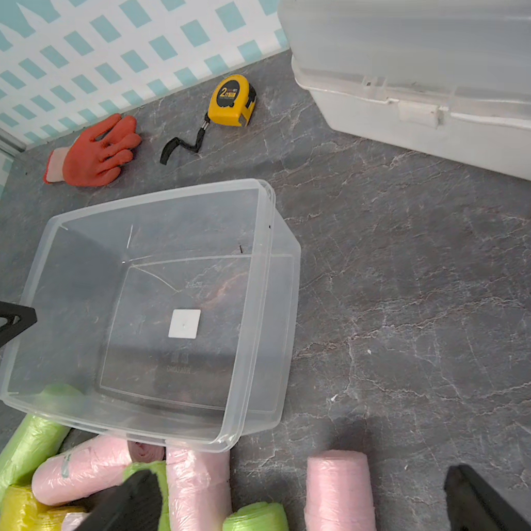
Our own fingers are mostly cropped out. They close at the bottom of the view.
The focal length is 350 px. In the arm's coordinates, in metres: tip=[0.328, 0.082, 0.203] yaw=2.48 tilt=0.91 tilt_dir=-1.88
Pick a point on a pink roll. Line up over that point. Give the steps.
Pink roll: at (338, 530)
Where the gripper would land: (407, 464)
Offset right in the picture ≈ -0.044 m
Offset up in the picture ≈ -0.038 m
Picture right, in the arm's axes = (cos(yaw), sin(yaw)) = (cos(2.48), sin(2.48)) = (-0.789, 0.614)
Picture up, in the arm's axes = (-sin(yaw), cos(yaw)) = (-0.614, -0.789)
Move = offset right * picture right + offset up * picture up = -0.044 * (-0.789, 0.614) + (-0.038) * (-0.614, -0.789) = (0.058, 0.003) m
New position = tip + move = (0.328, 0.082) + (0.058, 0.003) = (0.386, 0.085) m
Distance to move = sqrt(0.058^2 + 0.003^2) = 0.058 m
Already lined up (within 0.02 m)? 0.058 >= 0.02, so no
